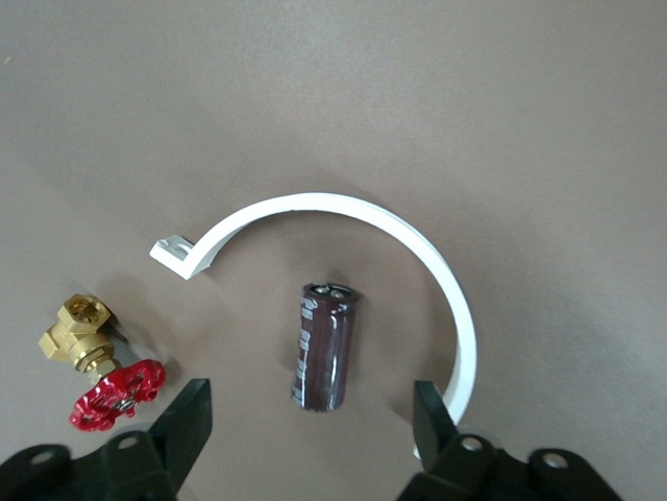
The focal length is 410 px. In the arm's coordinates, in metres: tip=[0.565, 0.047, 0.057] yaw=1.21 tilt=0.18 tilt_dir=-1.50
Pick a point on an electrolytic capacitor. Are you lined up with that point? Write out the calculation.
Electrolytic capacitor: pixel (324, 348)
Where the gripper would land: (328, 369)
Gap right in the image ≈ -0.001 m
Gap up in the image ≈ 0.011 m
Image right, in the arm's axes = (cos(yaw), sin(yaw)) = (cos(1.21), sin(1.21)) = (0.353, 0.936)
Image up, in the arm's axes = (-sin(yaw), cos(yaw)) = (-0.936, 0.353)
Move = gap right × image right + gap up × image up = -0.001 × (0.353, 0.936) + 0.011 × (-0.936, 0.353) = (-0.011, 0.003) m
Target = tip + move = (0.565, 0.047) + (-0.011, 0.003) = (0.554, 0.050) m
Distance to move = √((-0.011)² + 0.003²) = 0.011 m
Lined up (within 0.02 m)? 0.011 < 0.02, so yes
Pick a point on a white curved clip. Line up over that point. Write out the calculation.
White curved clip: pixel (344, 208)
Where the gripper would land: (328, 369)
Gap right in the image ≈ 0.009 m
Gap up in the image ≈ 0.079 m
Image right, in the arm's axes = (cos(yaw), sin(yaw)) = (cos(1.21), sin(1.21)) = (0.353, 0.936)
Image up, in the arm's axes = (-sin(yaw), cos(yaw)) = (-0.936, 0.353)
Move = gap right × image right + gap up × image up = 0.009 × (0.353, 0.936) + 0.079 × (-0.936, 0.353) = (-0.071, 0.036) m
Target = tip + move = (0.565, 0.047) + (-0.071, 0.036) = (0.494, 0.083) m
Distance to move = √((-0.071)² + 0.036²) = 0.080 m
Lined up before moving (within 0.02 m)? 0.080 ≥ 0.02, so no
